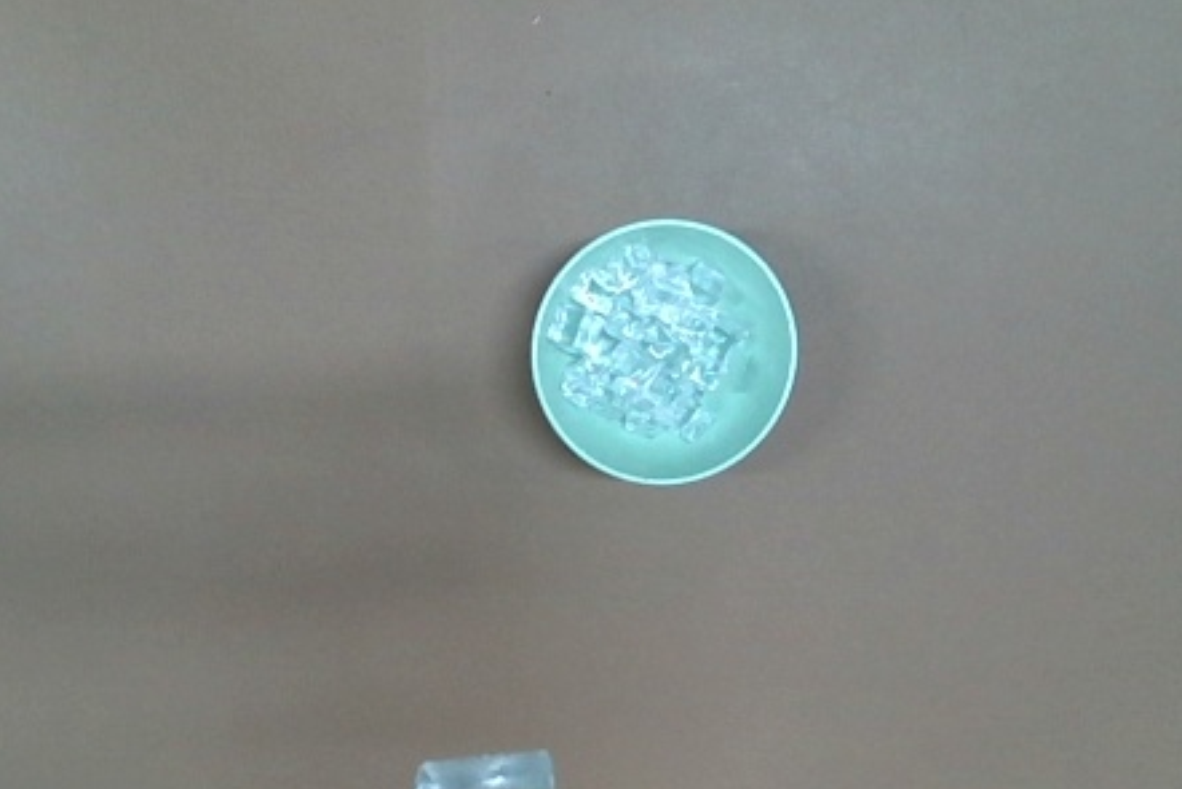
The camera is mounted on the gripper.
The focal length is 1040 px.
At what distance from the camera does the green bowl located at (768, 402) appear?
That's 537 millimetres.
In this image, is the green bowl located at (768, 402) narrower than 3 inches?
no
